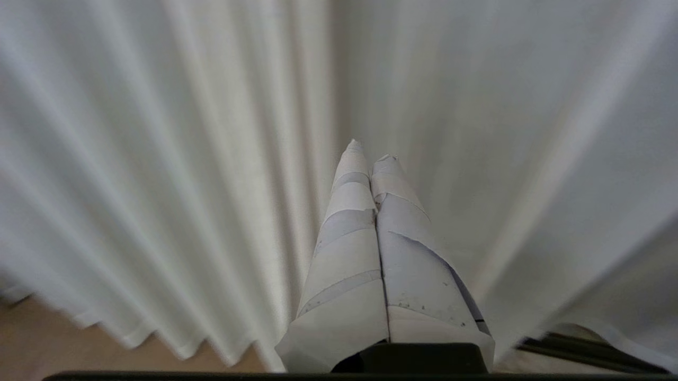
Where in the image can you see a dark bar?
[582, 350]

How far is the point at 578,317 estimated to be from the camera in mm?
1135

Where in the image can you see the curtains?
(174, 174)
